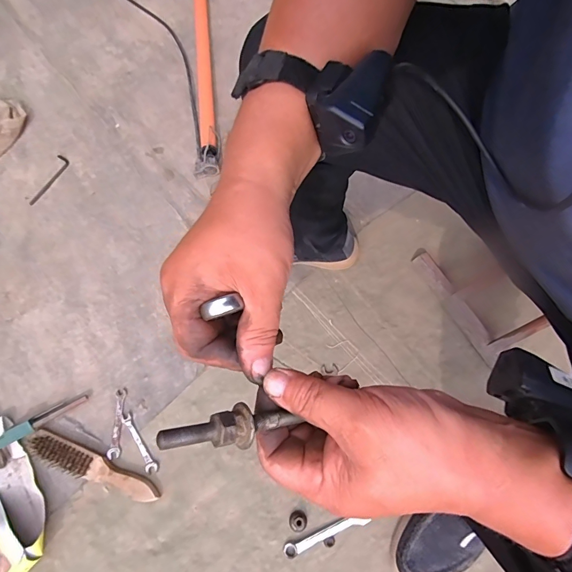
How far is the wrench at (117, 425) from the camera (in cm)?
69.7
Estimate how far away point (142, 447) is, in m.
0.675
